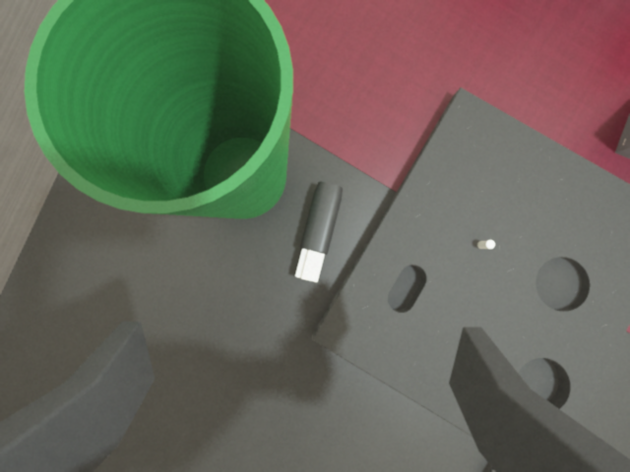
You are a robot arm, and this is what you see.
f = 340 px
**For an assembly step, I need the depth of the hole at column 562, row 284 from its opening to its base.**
approximately 0.5cm

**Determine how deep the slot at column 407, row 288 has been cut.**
approximately 0.9cm

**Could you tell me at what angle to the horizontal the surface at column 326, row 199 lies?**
approximately 1°

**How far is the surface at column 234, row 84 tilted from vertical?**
approximately 6°

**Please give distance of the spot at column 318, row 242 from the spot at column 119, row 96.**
approximately 10.3cm

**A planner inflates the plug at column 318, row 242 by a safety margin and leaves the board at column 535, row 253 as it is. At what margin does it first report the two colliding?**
approximately 1.3cm

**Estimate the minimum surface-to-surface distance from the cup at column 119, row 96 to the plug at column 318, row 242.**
approximately 1.6cm

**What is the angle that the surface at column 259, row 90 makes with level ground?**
approximately 84°

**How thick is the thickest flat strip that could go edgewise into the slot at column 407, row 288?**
approximately 1.4cm

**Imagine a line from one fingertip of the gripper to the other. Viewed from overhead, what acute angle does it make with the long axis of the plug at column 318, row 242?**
approximately 77°

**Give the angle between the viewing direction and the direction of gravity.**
approximately 4°

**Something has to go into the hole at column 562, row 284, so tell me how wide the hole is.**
approximately 2.8cm

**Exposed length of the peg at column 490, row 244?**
approximately 0.9cm

